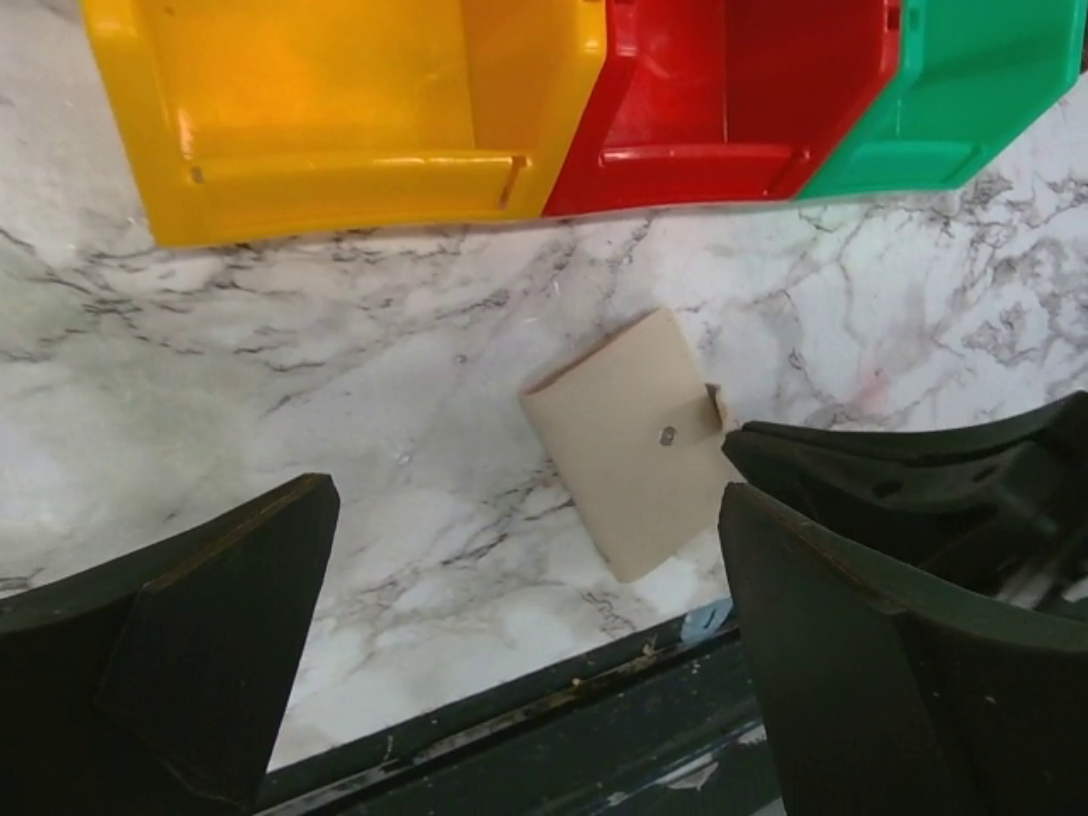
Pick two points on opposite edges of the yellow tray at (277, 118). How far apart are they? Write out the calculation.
Physical span: about 11.8 cm
Opposite edges: (119, 122), (577, 122)
Apparent span = 577 - 119 = 458 px
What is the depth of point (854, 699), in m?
0.083
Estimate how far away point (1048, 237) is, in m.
0.438
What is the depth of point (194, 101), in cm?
20.1
